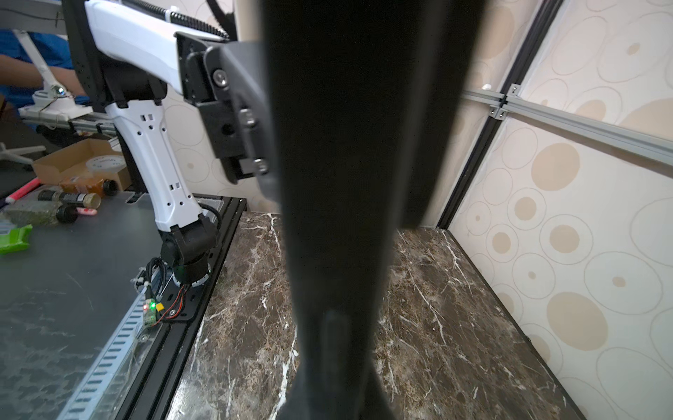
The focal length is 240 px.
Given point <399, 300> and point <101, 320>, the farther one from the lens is point <399, 300>.
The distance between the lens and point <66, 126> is 90 cm.
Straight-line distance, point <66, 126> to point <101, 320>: 92 cm.
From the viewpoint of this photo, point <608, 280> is 45 cm away.
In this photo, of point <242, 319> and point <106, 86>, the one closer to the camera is point <106, 86>.
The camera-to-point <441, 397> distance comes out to 42 cm.
